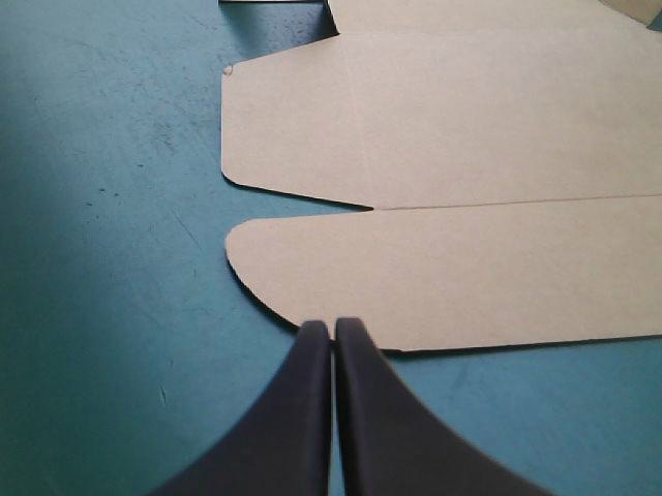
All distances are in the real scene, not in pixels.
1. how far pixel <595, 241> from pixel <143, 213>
28.1 cm
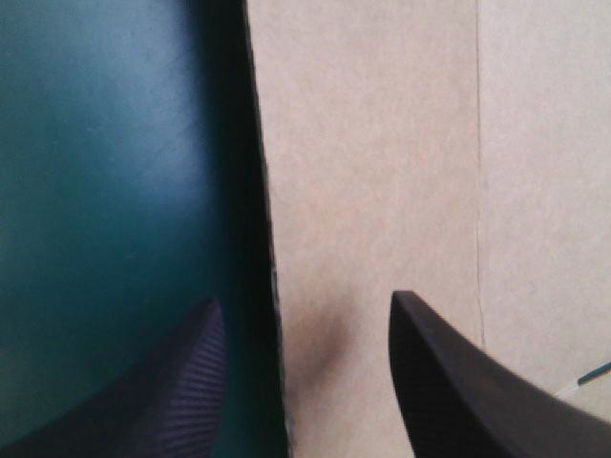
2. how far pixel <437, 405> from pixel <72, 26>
12.5 cm
